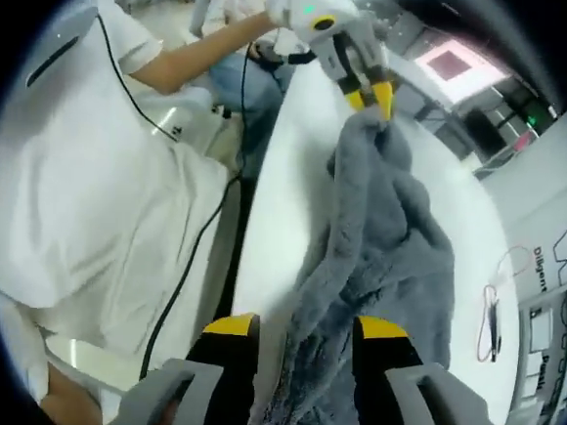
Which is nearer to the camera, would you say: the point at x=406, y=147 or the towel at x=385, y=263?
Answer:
The towel at x=385, y=263
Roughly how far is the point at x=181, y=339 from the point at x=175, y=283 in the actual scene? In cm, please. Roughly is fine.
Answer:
7 cm
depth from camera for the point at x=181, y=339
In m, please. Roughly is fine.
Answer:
0.20 m
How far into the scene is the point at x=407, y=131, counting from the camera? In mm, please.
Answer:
462 mm
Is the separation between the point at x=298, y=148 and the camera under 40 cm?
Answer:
Yes
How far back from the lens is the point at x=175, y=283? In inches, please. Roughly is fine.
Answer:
9 in
